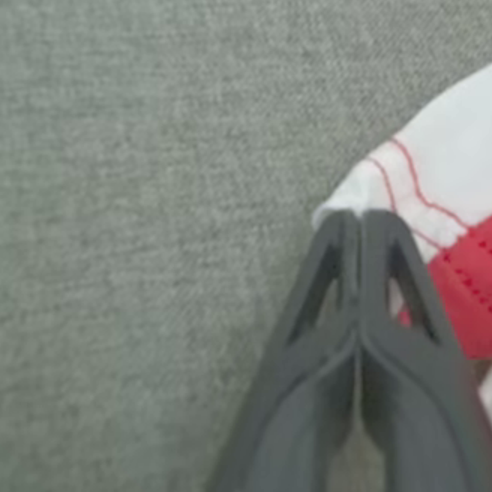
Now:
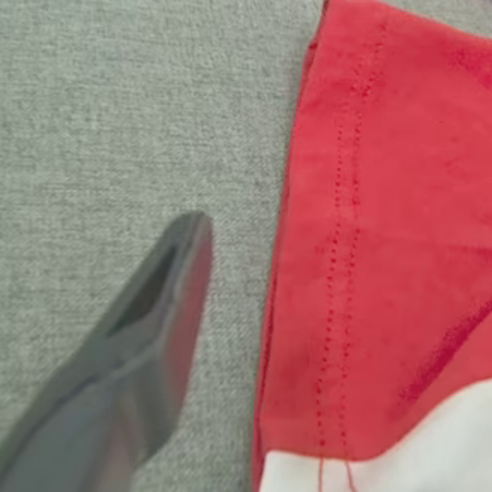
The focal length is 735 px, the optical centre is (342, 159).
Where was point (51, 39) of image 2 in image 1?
out of view
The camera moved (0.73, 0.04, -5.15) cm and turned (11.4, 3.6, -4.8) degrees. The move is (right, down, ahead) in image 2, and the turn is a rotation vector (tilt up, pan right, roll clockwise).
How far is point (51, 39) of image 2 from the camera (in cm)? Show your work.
In image 1: out of view, so can't triangulate
Depth by eye ≈ 17.9 cm
